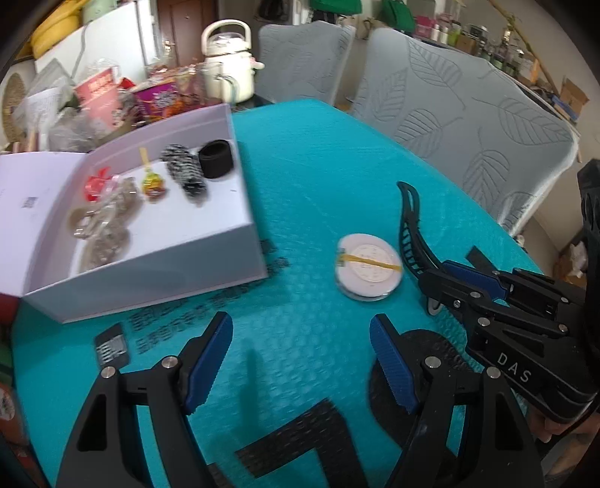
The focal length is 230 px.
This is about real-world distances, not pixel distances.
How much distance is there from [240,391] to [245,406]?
10 millimetres

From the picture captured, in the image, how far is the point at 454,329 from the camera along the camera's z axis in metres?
0.145

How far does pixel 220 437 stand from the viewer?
10.4cm

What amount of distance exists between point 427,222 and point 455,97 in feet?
0.983

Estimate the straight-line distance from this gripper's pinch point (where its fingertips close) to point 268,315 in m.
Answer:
0.031

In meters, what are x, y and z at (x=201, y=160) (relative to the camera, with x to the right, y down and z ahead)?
(-0.102, -0.097, 0.211)

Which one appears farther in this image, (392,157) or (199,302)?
(392,157)

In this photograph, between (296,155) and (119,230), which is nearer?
(119,230)

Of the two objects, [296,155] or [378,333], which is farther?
[296,155]

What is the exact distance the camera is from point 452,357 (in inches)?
5.20

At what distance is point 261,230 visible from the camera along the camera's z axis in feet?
0.639

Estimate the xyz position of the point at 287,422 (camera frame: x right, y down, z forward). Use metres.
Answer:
(-0.007, 0.102, 0.112)

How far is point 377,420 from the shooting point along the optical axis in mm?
112

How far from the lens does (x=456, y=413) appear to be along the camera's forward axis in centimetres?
10.7

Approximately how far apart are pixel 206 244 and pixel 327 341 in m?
0.097

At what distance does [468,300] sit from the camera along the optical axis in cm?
10.1

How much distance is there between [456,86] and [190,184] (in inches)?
18.23

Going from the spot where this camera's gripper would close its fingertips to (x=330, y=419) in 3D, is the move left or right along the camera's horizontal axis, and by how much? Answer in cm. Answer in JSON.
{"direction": "right", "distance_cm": 1.9}

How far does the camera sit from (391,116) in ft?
1.187

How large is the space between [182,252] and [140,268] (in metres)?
0.032

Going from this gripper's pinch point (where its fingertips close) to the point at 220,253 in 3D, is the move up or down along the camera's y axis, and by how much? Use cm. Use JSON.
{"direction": "up", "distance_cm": 3.5}

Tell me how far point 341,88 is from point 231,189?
21.58 inches

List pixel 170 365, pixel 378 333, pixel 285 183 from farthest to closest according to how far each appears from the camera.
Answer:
pixel 285 183 > pixel 378 333 > pixel 170 365

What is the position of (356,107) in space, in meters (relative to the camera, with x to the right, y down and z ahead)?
(0.120, -0.309, 0.402)

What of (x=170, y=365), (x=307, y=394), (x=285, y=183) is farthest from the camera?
(x=285, y=183)

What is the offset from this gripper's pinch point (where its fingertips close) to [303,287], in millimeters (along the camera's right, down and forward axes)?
(3, -11, 35)

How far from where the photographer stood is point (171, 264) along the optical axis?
4.89 inches
